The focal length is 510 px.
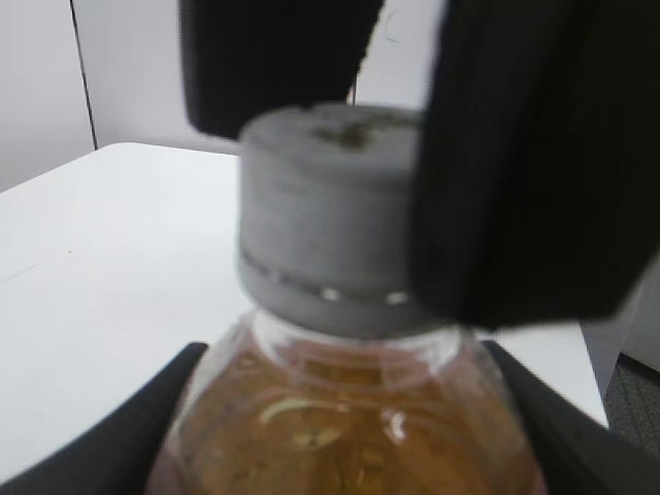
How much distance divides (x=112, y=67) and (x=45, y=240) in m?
0.296

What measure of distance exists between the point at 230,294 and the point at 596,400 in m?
0.257

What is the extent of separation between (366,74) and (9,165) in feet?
1.445

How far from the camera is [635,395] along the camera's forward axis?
1246 mm

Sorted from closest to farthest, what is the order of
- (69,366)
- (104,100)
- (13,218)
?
(69,366) < (13,218) < (104,100)

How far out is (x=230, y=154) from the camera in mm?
690

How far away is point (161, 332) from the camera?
34.9cm

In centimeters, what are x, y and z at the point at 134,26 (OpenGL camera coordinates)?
(-23.9, 25.1, -62.8)

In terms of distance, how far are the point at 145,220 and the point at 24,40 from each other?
272mm

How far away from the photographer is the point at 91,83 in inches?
26.36

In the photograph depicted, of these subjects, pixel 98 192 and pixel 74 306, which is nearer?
pixel 74 306

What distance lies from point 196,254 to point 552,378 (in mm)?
295

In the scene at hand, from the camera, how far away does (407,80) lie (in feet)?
2.034

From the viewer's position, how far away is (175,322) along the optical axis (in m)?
0.360

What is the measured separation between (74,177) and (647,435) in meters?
1.252

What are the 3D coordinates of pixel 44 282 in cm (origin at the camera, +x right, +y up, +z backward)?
(-22.2, -4.0, -39.9)

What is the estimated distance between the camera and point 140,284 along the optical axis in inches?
15.86

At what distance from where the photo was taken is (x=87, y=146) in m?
0.697

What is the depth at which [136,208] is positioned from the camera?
1.720 feet

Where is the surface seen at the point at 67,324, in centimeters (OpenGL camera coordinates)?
(-18.1, -6.5, -35.4)

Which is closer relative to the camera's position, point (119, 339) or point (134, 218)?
point (119, 339)

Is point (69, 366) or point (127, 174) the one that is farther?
point (127, 174)

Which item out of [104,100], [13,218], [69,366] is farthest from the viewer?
[104,100]
